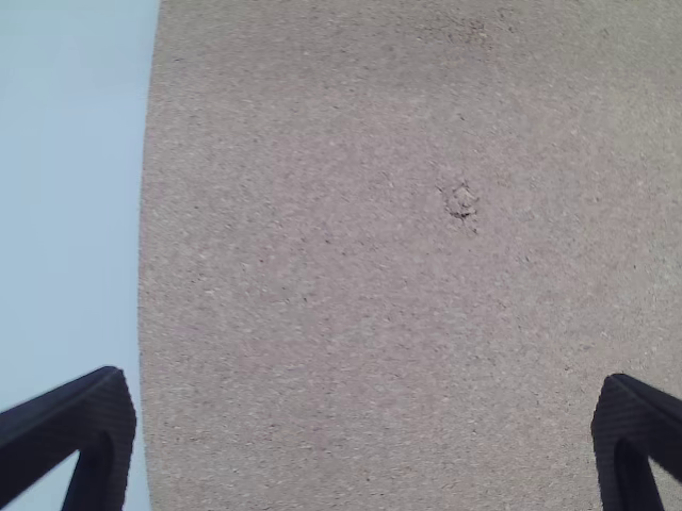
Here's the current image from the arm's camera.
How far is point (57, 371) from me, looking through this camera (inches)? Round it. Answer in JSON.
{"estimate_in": 8}

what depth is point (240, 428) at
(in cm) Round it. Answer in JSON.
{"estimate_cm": 20}

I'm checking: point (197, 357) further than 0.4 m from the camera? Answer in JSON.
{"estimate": false}

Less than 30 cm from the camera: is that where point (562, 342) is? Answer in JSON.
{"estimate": true}

